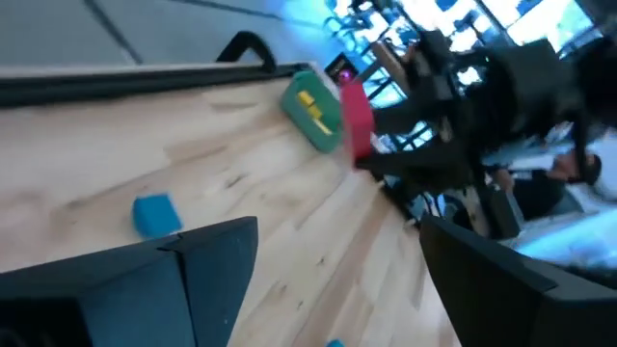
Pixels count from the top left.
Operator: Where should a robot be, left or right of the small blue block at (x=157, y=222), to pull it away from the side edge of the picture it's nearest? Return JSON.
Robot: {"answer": "right"}
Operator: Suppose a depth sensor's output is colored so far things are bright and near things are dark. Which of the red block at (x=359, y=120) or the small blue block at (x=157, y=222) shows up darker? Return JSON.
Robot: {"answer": "the red block"}
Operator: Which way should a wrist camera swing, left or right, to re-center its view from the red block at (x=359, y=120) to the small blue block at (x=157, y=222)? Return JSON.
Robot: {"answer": "left"}
